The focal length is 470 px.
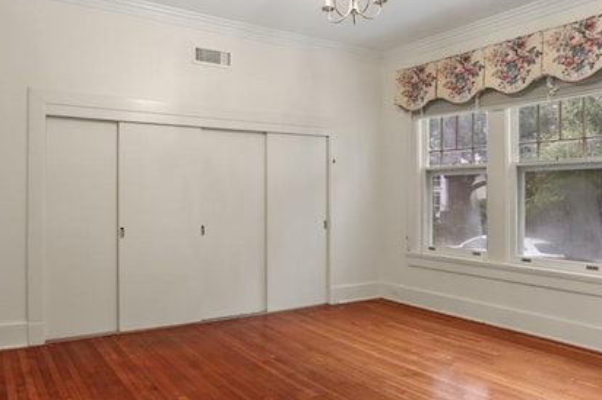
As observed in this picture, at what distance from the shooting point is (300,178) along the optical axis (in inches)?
211

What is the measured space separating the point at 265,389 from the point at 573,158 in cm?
333

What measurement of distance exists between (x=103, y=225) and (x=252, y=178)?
1639 mm

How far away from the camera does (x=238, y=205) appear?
193 inches

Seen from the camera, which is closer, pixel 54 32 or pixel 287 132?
pixel 54 32

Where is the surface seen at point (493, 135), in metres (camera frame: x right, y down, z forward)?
(1.87, -0.64, 4.96)

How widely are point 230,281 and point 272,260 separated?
54cm

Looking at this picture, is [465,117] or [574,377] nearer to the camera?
[574,377]

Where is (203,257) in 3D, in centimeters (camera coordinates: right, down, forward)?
(-99, 58, 464)

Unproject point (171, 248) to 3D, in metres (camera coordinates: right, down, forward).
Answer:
(-1.25, 0.47, 4.41)

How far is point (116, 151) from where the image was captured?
413 cm

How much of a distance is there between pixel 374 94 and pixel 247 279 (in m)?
2.81

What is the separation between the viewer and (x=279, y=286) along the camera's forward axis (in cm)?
518

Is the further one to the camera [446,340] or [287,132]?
[287,132]

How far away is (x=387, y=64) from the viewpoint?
19.7ft

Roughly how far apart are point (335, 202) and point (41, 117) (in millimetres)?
3255

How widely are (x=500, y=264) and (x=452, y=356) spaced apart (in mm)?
1373

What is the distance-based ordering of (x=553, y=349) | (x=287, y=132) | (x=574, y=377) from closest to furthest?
1. (x=574, y=377)
2. (x=553, y=349)
3. (x=287, y=132)

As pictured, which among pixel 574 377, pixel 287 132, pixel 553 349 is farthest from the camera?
pixel 287 132

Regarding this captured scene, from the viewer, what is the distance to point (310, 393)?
3.02 meters

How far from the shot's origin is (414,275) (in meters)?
5.66

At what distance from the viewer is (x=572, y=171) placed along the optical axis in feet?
14.7

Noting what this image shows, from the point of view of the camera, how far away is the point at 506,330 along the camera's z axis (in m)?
4.72
